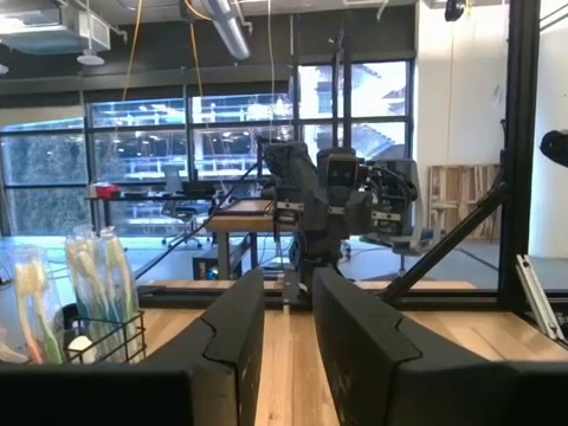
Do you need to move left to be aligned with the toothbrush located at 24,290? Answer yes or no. yes
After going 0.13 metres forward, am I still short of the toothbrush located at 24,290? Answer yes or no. yes
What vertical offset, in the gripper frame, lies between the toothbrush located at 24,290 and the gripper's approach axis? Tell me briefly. Estimate: 0.13 metres down.
